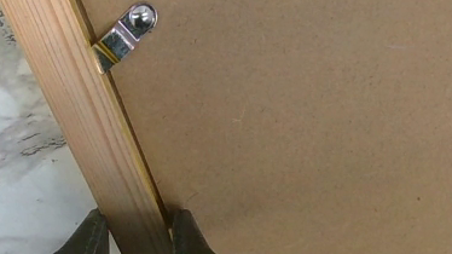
Under 4.1cm from my fingertips to the small metal clip? Write 1 for yes and 0 for no.
0
